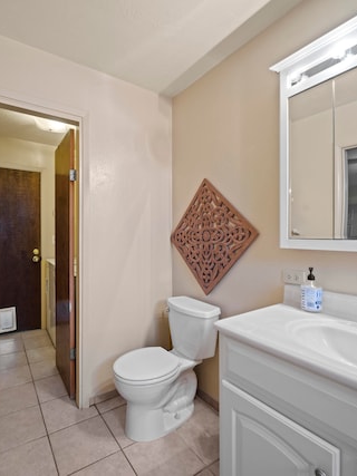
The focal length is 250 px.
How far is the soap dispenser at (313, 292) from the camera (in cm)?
113.8
